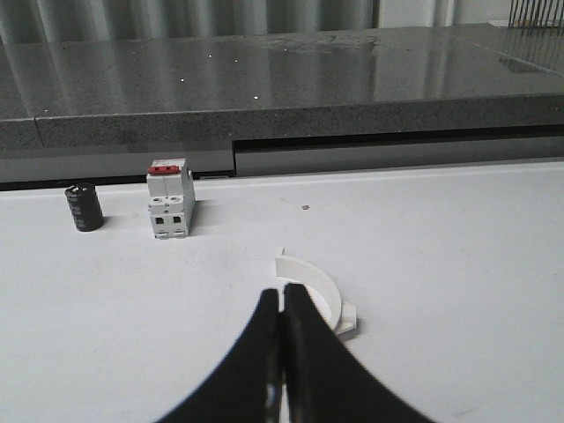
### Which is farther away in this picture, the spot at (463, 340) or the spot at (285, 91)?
The spot at (285, 91), I'd say.

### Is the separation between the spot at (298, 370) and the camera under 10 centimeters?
Yes

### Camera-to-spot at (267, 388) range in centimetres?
Close to 7.0 centimeters.

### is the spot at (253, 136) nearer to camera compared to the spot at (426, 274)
No

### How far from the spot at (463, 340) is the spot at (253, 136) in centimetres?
~35.9 centimeters

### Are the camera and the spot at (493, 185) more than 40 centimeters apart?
Yes

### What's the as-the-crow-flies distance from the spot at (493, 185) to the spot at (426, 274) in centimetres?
I get 22.4 centimeters.

